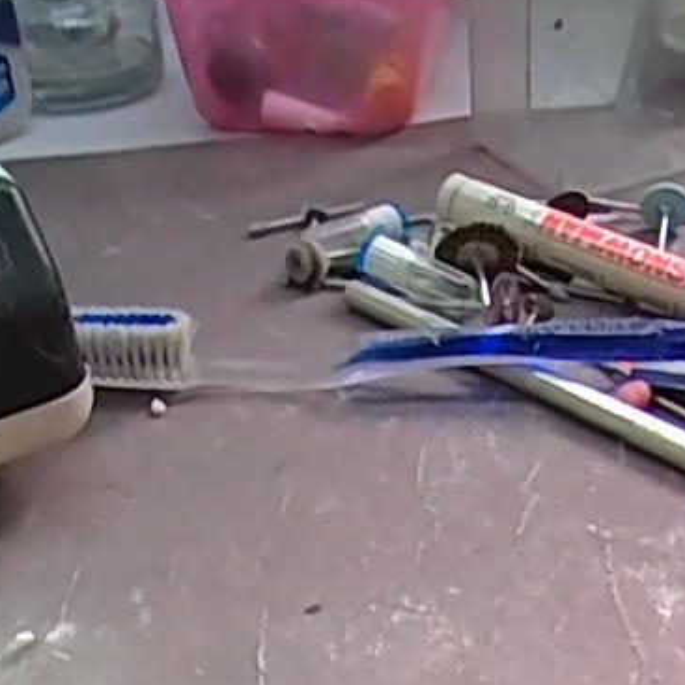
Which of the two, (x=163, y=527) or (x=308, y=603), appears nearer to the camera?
(x=308, y=603)

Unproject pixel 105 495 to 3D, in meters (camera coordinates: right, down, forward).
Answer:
(-0.055, 0.035, 0.256)

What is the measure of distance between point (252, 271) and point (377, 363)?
0.243ft

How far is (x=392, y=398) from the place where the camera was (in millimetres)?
284

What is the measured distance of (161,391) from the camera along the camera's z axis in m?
0.286

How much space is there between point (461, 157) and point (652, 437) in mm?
179

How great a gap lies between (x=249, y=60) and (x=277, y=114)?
2.2 centimetres

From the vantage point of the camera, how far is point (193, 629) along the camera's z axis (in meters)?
0.219

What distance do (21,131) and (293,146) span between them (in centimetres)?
11.4

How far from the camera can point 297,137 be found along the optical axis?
1.446ft

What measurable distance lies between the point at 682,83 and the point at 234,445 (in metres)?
0.268

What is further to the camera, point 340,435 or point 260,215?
point 260,215

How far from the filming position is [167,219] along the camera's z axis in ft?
1.248

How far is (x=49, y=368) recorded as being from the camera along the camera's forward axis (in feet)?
0.776

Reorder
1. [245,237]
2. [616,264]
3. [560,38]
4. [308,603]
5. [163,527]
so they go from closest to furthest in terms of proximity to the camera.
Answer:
[308,603], [163,527], [616,264], [245,237], [560,38]

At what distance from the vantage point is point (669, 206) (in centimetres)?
35.3

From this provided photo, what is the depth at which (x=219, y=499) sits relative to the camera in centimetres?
25.3

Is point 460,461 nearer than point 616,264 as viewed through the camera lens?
Yes

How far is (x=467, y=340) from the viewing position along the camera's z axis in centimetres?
28.1

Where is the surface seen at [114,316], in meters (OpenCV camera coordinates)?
(-0.057, -0.006, 0.284)

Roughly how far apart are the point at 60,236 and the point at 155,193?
0.137 feet

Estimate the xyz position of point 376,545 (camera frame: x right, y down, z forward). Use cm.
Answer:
(0.7, 4.4, 23.7)

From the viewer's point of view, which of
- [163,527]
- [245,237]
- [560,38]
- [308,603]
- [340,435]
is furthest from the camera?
[560,38]
